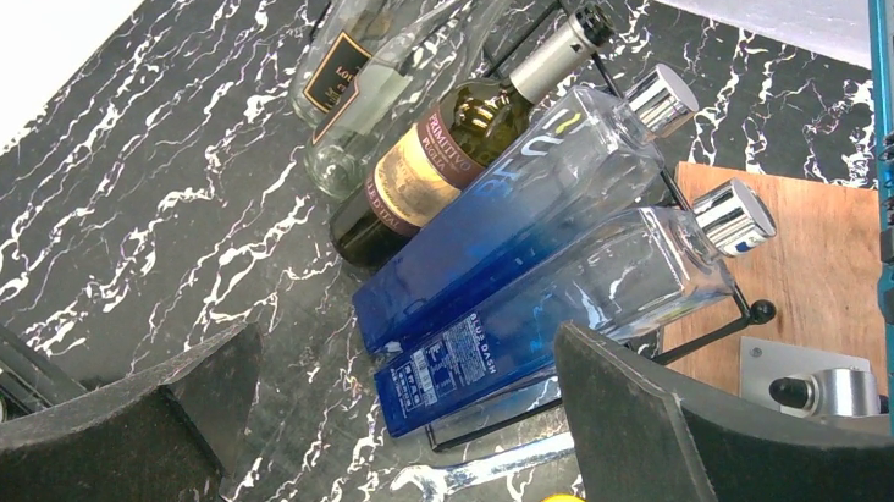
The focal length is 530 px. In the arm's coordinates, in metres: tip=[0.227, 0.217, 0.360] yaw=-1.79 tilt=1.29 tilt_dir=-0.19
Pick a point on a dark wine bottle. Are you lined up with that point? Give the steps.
Dark wine bottle: pixel (475, 122)
Where the gripper would land if it went straight down: (458, 443)
Gap right in the image: about 0.030 m
Gap up in the image: about 0.209 m
Image right, in the arm's axes = (cos(yaw), sin(yaw)) = (cos(-1.79), sin(-1.79)) = (-0.217, -0.976)
Image up, in the arm's axes = (-sin(yaw), cos(yaw)) = (0.976, -0.217)
Move = gap right * image right + gap up * image up = 0.030 * (-0.217, -0.976) + 0.209 * (0.976, -0.217) = (0.197, -0.075) m
Goal = tip + move = (0.227, 0.217) + (0.197, -0.075) = (0.424, 0.142) m
Distance to move = sqrt(0.197^2 + (-0.075)^2) = 0.211 m
Lined up (within 0.02 m)? 0.211 >= 0.02, so no
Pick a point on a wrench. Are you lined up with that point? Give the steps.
Wrench: pixel (440, 483)
Where the gripper would land if it went straight down: (458, 443)
Gap right in the image: about -0.018 m
Gap up in the image: about -0.032 m
Image right, in the arm's axes = (cos(yaw), sin(yaw)) = (cos(-1.79), sin(-1.79)) = (-0.217, -0.976)
Image up, in the arm's axes = (-sin(yaw), cos(yaw)) = (0.976, -0.217)
Move = gap right * image right + gap up * image up = -0.018 * (-0.217, -0.976) + (-0.032) * (0.976, -0.217) = (-0.027, 0.025) m
Goal = tip + move = (0.227, 0.217) + (-0.027, 0.025) = (0.200, 0.242) m
Distance to move = sqrt((-0.027)^2 + 0.025^2) = 0.037 m
Lined up (within 0.02 m)? 0.037 >= 0.02, so no
